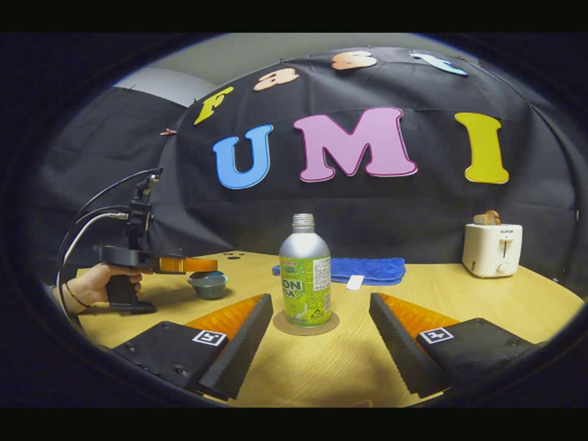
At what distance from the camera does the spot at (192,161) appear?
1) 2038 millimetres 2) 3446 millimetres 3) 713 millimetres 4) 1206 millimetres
3
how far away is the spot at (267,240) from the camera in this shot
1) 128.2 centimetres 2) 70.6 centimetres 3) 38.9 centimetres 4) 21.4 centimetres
2
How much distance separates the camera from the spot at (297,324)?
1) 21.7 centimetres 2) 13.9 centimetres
1
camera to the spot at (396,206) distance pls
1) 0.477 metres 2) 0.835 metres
1
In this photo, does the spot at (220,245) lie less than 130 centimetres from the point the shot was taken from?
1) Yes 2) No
1
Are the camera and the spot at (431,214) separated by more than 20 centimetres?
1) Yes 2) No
1
